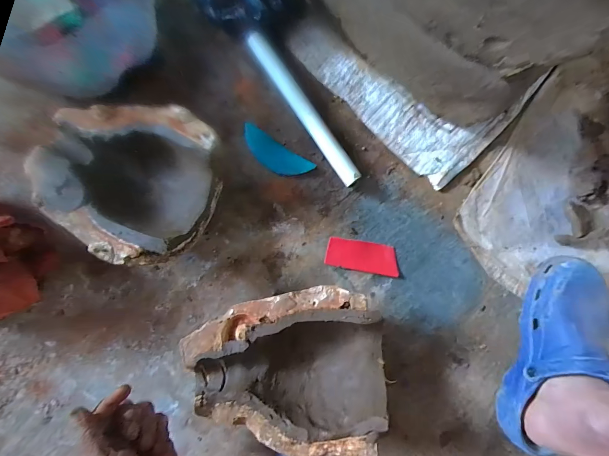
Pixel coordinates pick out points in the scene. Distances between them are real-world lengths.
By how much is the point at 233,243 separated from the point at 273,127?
7.20 inches

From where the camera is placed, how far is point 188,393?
43.7cm

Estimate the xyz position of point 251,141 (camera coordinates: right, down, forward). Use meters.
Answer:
(-0.079, -0.129, 0.454)

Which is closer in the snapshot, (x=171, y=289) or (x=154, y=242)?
(x=154, y=242)

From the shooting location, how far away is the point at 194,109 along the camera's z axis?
1.600 ft

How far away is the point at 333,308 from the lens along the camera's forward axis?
1.211 feet

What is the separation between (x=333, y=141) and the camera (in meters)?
0.451

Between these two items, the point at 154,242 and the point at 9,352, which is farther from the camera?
the point at 9,352

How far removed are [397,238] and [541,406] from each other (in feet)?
0.914

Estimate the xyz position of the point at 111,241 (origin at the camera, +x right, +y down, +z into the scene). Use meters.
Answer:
(-0.220, 0.016, 0.349)

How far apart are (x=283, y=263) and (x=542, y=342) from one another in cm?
36.9

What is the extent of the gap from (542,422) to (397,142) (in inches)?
16.58

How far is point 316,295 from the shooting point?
0.376 m

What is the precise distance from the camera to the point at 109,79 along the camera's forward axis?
0.408 m

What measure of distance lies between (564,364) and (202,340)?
0.451 meters

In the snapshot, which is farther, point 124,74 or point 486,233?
point 486,233

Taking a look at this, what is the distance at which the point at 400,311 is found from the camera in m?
0.453

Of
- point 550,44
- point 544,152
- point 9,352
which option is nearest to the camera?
point 550,44

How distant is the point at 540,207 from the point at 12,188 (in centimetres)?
76.7

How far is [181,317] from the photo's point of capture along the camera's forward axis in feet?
1.431

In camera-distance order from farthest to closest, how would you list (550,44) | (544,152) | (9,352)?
(544,152) > (9,352) > (550,44)

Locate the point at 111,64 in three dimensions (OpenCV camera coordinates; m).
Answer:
(-0.259, -0.220, 0.411)

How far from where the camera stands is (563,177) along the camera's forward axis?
488mm
